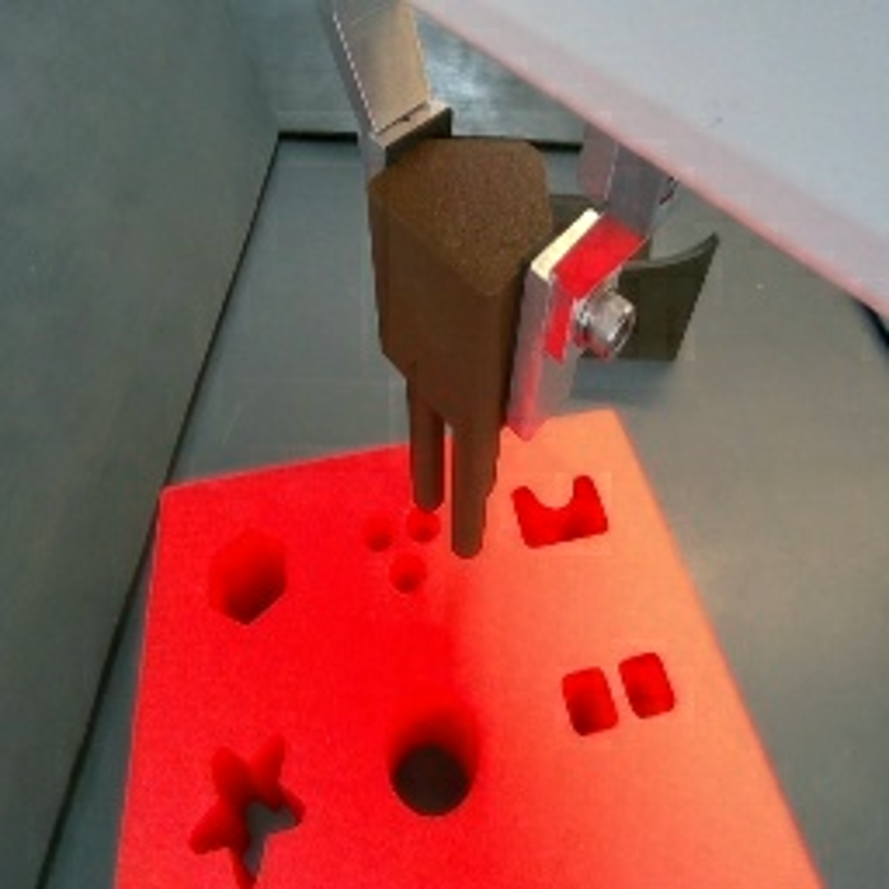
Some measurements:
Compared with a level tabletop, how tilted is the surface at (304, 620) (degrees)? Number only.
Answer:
0
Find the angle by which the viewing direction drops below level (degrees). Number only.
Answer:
48
